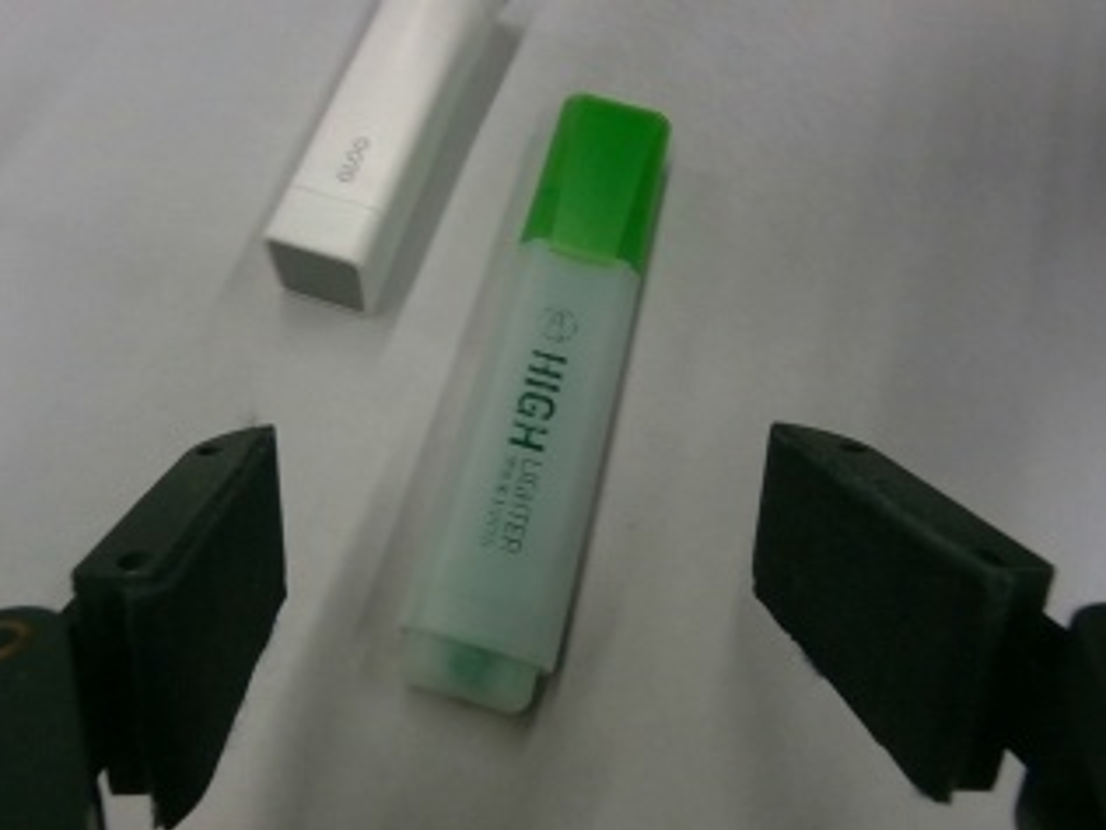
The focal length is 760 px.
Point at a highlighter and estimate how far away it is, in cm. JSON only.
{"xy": [502, 555], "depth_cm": 11.7}
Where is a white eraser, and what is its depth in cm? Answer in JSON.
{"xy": [341, 218], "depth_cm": 13.4}
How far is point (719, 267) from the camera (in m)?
0.158
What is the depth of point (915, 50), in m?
0.186
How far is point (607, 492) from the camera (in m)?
0.138
